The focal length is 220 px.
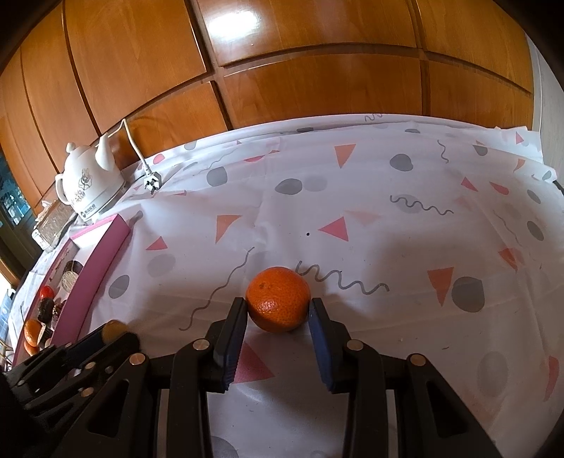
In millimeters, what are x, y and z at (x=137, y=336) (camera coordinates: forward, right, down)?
(126, -104, 67)

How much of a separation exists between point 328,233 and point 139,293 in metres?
0.17

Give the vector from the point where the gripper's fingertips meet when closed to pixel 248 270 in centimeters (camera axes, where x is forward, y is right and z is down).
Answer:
(3.5, -2.3, -1.8)

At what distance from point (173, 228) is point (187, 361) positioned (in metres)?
0.19

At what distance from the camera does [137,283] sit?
0.573ft

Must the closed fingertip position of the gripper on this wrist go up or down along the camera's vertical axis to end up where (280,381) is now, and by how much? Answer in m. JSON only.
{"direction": "down", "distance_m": 0.037}

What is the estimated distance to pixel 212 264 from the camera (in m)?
0.18

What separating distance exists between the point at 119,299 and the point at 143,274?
0.04 metres

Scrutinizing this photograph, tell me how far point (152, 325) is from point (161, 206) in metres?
0.17

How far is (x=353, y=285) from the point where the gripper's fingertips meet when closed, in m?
0.05

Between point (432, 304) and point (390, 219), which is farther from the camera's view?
point (390, 219)

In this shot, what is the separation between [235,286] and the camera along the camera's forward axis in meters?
0.15

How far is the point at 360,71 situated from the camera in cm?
26.1

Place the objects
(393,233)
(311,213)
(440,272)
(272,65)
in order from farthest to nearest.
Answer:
(272,65), (311,213), (393,233), (440,272)

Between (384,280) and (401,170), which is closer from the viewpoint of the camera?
(384,280)

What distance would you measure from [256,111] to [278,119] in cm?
4.5

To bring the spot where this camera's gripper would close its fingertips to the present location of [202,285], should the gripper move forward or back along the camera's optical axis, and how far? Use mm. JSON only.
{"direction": "forward", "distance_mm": 33}

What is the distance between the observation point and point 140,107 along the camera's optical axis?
34.3 cm

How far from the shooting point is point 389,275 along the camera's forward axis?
0.13m

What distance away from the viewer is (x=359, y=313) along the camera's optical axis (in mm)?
120

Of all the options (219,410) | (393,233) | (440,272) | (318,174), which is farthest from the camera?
(318,174)

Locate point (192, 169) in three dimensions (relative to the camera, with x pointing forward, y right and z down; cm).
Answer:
(34.1, -14.6, -13.2)

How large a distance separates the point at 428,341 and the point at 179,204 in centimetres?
28.6

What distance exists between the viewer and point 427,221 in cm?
15.7

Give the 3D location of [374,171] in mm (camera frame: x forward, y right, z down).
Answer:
(218, 111, -84)

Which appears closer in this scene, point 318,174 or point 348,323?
point 348,323

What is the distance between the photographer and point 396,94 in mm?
273
